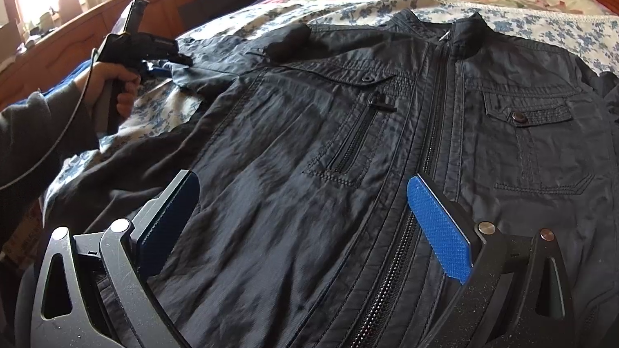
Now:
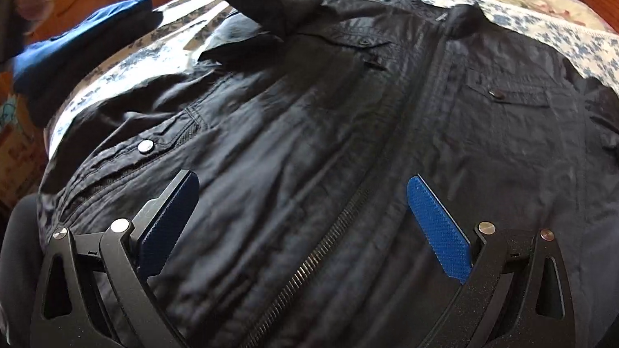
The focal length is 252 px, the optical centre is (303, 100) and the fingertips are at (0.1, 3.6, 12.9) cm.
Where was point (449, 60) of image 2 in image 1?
[462, 86]
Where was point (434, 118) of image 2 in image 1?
[458, 163]
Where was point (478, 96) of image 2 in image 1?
[500, 125]
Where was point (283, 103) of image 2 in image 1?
[283, 171]
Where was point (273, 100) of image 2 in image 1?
[271, 166]
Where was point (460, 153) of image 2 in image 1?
[493, 204]
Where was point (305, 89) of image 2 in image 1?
[306, 149]
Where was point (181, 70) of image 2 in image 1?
[169, 129]
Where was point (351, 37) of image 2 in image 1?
[350, 73]
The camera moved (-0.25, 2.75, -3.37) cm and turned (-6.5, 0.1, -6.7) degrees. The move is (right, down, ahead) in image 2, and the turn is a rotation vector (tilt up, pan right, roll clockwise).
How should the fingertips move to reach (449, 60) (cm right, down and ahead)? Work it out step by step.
In image 1: (462, 86)
Lens distortion: too large to triangulate
Depth ~ 27.1 cm
Right of the camera ~ 18.1 cm
Down from the camera ~ -5.0 cm
Offset = (right, down, depth) - fingertips = (18.1, -5.0, 27.1) - (0.1, 3.6, 12.9) = (18.0, -8.6, 14.2) cm
Between the fingers? no
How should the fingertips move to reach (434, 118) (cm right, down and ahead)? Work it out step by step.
In image 1: (458, 163)
Lens distortion: too large to triangulate
Depth ~ 19.9 cm
Right of the camera ~ 11.5 cm
Down from the camera ~ 1.5 cm
Offset = (right, down, depth) - fingertips = (11.5, 1.5, 19.9) - (0.1, 3.6, 12.9) = (11.4, -2.1, 7.0) cm
Between the fingers? no
